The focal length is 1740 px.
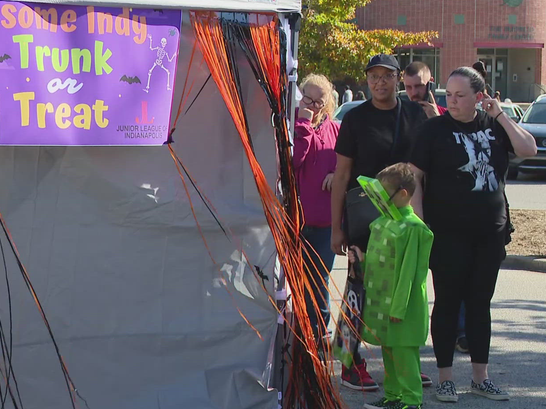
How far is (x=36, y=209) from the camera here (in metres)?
7.76

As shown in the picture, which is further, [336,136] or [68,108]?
[336,136]

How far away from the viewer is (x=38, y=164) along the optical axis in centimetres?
771

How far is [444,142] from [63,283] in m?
2.48

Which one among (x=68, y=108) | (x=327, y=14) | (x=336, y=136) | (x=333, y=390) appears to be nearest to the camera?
(x=68, y=108)

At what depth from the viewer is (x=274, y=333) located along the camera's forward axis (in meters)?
8.68

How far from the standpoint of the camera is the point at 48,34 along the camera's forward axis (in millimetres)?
7117

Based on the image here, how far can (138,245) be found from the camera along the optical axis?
27.0 feet

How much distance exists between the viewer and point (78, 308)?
8020 mm

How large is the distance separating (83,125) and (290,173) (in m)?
1.30

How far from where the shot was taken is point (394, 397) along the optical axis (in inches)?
364

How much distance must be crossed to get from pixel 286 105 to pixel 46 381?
175 centimetres

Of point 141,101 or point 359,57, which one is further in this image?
point 359,57

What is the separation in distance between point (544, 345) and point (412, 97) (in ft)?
6.73

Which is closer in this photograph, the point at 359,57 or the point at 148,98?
the point at 148,98

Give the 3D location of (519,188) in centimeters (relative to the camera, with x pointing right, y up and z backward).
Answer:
(446, 28, -3148)

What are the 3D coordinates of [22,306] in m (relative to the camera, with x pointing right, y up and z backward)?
(-1.12, -0.46, -7.76)

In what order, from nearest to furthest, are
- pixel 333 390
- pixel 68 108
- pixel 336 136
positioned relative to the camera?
pixel 68 108, pixel 333 390, pixel 336 136

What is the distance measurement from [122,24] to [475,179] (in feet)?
8.73

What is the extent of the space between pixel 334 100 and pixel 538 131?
2349 centimetres

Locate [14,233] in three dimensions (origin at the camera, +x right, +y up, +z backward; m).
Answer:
(-1.14, -0.13, -7.68)

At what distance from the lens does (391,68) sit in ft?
32.0

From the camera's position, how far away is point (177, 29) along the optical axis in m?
7.71
